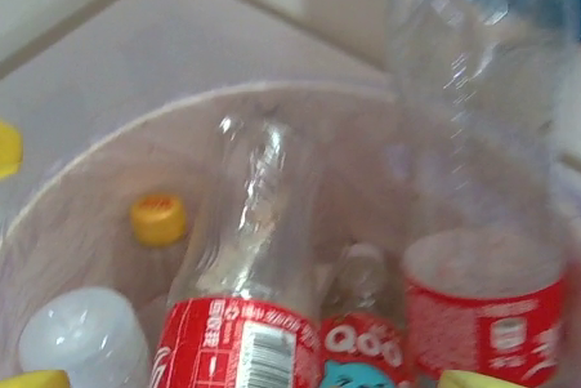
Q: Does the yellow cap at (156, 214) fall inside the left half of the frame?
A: yes
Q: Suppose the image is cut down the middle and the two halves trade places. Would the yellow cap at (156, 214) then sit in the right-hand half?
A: yes
